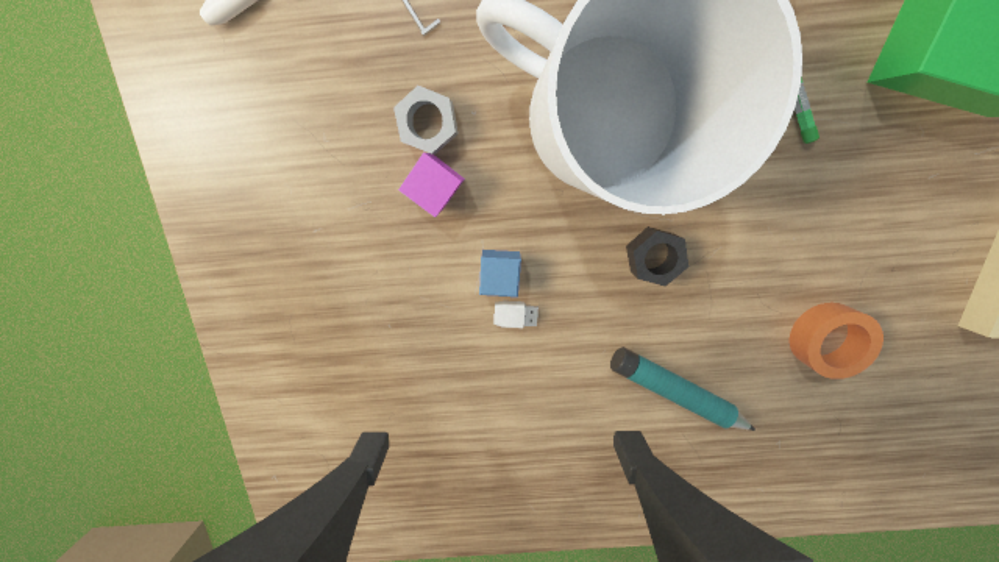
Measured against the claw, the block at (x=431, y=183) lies left.
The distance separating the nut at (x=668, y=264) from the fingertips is 0.171 metres.
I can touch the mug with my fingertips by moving 0.090 metres to the right, 0.142 metres up and 0.128 metres forward.
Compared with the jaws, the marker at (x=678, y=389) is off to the right.
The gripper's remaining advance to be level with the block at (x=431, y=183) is 0.108 metres.
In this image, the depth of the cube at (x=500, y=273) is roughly 0.257 metres.
